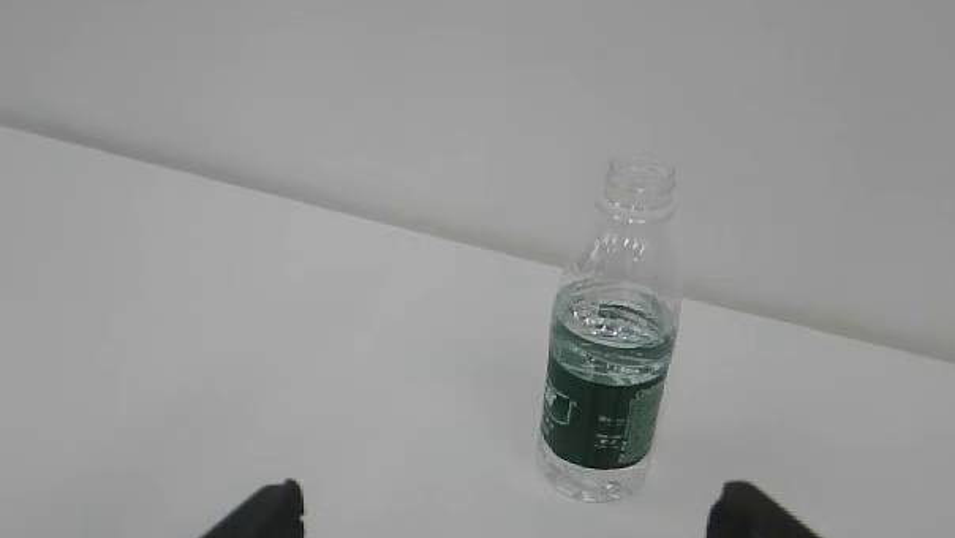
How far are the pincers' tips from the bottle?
237 millimetres

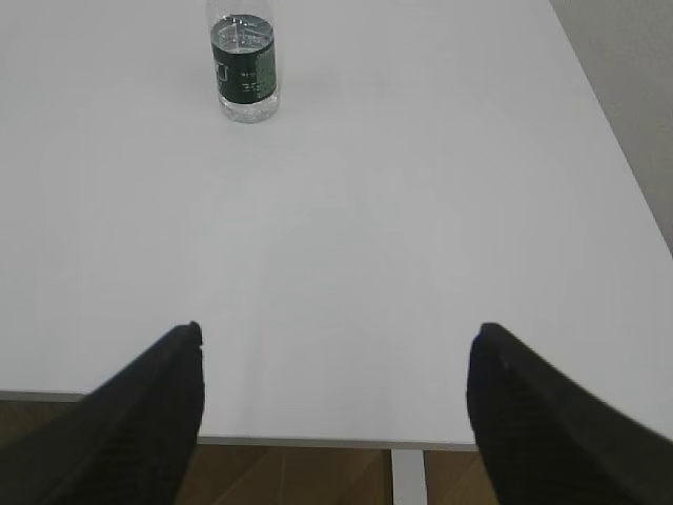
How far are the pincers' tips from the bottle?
391 millimetres

